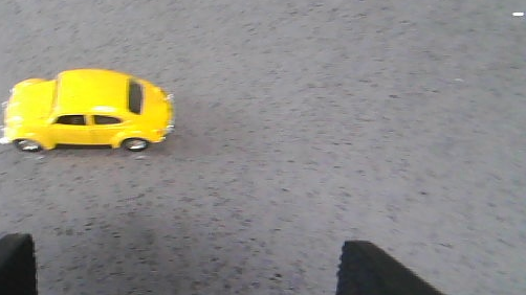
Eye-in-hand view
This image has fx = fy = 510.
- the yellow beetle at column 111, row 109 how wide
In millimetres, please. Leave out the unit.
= 48
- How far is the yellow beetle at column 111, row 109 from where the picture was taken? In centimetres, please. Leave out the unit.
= 31.2
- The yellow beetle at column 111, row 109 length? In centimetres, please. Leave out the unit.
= 10.7
